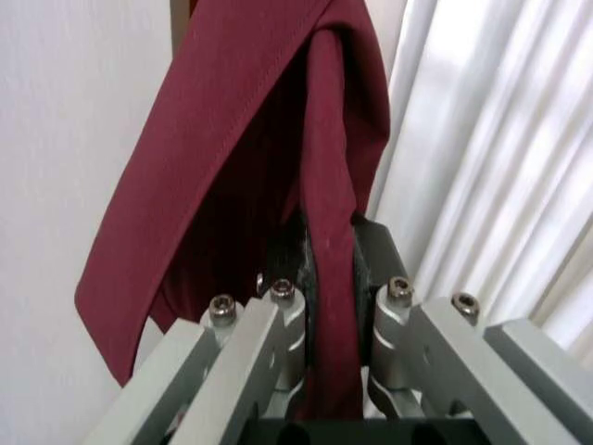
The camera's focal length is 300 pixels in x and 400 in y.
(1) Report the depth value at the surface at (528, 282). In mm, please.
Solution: 437
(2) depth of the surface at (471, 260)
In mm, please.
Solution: 487
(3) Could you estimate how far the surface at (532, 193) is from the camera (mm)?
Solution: 408
